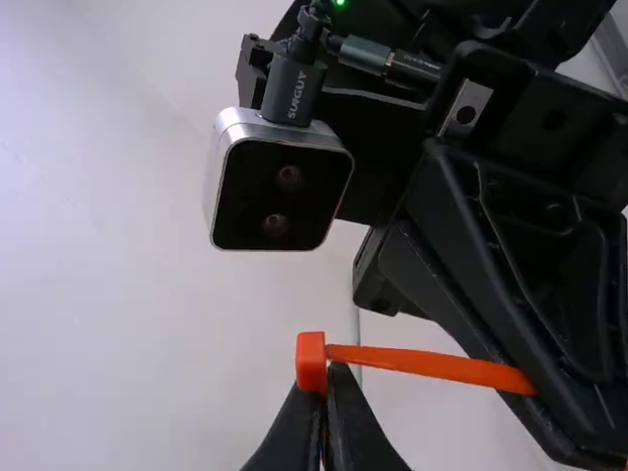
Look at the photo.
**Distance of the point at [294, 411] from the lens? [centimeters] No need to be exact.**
Close to 7 centimeters.

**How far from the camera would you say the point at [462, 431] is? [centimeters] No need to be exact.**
Depth: 56 centimeters.

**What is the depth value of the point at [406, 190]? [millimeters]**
Around 126 millimeters.

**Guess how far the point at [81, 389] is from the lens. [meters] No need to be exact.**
The depth is 0.41 meters.

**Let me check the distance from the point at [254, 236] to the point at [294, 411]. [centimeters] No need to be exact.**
That's roughly 7 centimeters.

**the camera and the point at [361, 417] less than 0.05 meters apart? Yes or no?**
no

